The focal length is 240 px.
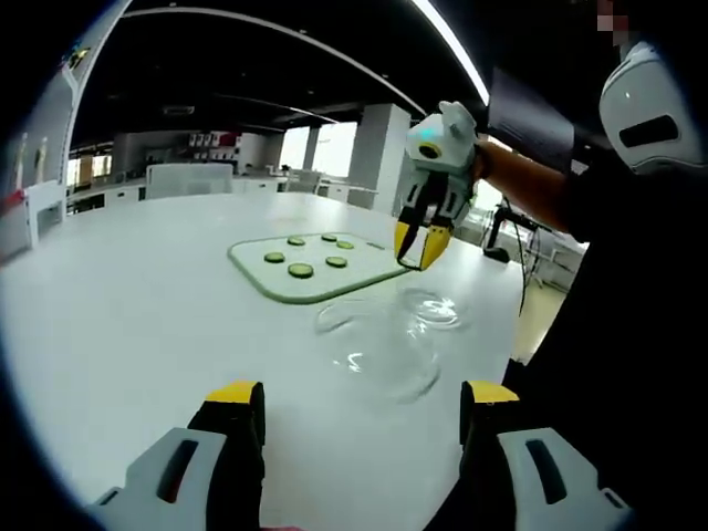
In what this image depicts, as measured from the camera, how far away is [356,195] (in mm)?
4079

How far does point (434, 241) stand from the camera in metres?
0.26

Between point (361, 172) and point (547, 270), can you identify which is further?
point (361, 172)

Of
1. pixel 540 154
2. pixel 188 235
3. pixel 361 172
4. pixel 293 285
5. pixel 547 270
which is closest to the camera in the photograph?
pixel 293 285

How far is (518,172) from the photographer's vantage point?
25.9cm

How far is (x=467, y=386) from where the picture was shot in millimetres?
97

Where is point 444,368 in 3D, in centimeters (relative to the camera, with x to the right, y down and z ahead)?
(7.1, 8.6, 18.0)

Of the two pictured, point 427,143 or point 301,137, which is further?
point 301,137

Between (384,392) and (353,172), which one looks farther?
(353,172)

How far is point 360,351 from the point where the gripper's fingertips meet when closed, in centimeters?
6.5

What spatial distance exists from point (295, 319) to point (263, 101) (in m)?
5.38

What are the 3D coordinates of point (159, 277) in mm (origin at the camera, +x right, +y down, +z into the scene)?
(-248, 9, 209)

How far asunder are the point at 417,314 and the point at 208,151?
6220 mm

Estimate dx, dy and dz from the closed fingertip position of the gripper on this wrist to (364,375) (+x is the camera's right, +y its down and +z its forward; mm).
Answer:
(5, 28, 38)

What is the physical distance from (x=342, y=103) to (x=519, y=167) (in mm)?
5202

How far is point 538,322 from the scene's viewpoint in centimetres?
198.9

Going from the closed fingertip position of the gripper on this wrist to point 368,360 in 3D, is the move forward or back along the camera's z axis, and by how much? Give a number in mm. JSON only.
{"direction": "forward", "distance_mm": 55}

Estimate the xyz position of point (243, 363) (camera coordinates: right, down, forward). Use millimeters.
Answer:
(-85, 68, 145)

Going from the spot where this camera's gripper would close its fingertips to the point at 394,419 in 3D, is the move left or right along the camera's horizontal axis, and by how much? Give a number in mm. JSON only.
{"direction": "right", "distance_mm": 24}

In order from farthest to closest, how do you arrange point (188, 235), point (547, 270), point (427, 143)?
point (547, 270) → point (188, 235) → point (427, 143)

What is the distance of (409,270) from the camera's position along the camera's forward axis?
0.39m

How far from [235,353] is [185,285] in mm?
128

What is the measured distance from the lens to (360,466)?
0.09m

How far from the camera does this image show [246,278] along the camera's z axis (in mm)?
260

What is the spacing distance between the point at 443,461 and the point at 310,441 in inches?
3.13

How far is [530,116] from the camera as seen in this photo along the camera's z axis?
63.3 cm

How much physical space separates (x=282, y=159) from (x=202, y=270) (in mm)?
6428
